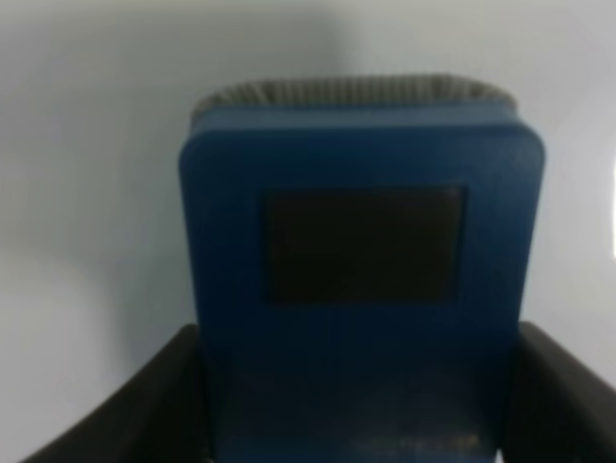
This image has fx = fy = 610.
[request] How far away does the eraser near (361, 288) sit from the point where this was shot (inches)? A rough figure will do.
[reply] Roughly 4 in
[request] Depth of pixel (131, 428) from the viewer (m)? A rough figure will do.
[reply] Roughly 0.08 m
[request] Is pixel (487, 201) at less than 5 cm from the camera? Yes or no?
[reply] No
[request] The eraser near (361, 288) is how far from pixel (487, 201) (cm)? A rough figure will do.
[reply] Roughly 2 cm
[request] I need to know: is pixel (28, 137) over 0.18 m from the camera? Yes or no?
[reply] No
